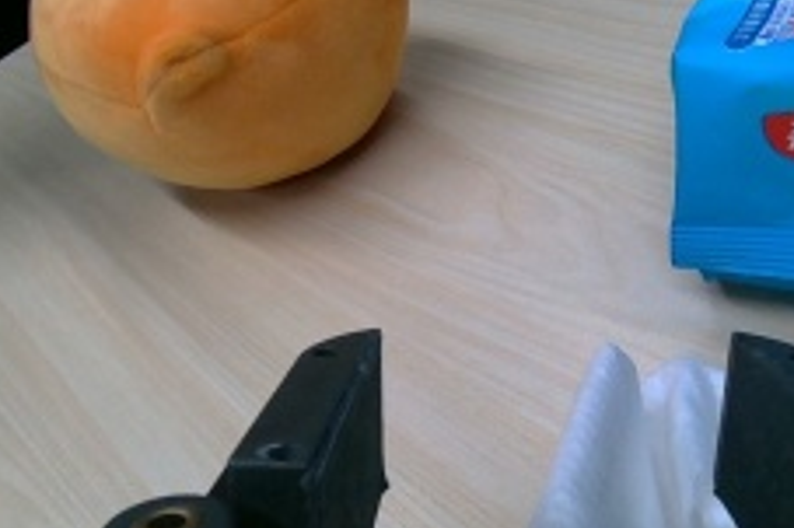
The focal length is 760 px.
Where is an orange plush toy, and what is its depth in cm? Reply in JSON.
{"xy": [218, 19], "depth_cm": 23.2}
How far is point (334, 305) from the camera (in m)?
0.246
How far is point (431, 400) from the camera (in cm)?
20.7
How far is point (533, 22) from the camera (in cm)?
32.7
